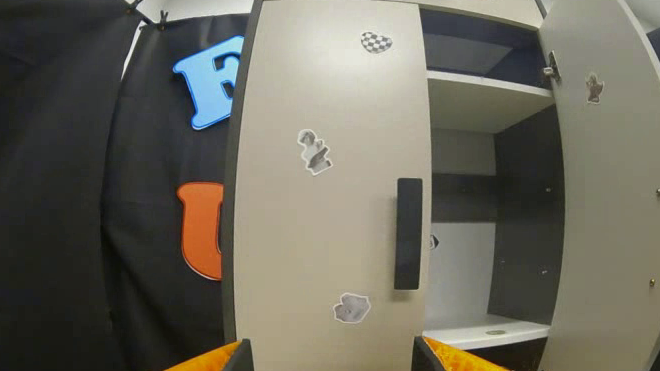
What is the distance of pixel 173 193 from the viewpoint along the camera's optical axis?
2.668 feet

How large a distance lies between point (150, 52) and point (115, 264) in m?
0.765

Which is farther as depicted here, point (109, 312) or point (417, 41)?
point (109, 312)

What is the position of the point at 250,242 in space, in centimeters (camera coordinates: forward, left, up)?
(36.6, 9.5, -7.6)

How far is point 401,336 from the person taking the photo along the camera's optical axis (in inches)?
13.61

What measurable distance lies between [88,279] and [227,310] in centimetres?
56.9

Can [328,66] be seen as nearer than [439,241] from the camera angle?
Yes

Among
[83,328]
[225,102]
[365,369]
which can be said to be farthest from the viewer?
[225,102]

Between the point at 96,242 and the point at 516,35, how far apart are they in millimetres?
1087

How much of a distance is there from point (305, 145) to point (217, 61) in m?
0.710

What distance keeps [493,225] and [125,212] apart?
3.109ft

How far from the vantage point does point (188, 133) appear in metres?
0.842

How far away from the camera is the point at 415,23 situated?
40.2 centimetres

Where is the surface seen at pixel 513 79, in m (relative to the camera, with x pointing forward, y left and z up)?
(0.528, -0.358, 0.246)

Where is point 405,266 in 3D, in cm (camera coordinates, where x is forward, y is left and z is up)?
(32.6, -8.1, -9.8)

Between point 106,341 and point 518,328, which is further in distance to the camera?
point 106,341

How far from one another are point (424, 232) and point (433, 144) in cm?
37.2

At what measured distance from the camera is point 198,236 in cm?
78.1

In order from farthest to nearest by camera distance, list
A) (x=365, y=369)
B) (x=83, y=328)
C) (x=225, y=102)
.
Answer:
(x=225, y=102)
(x=83, y=328)
(x=365, y=369)

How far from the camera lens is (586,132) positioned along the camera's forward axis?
32.7cm

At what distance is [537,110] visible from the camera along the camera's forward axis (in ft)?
1.536

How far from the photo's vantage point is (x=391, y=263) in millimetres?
358

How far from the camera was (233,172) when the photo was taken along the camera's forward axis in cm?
37.5
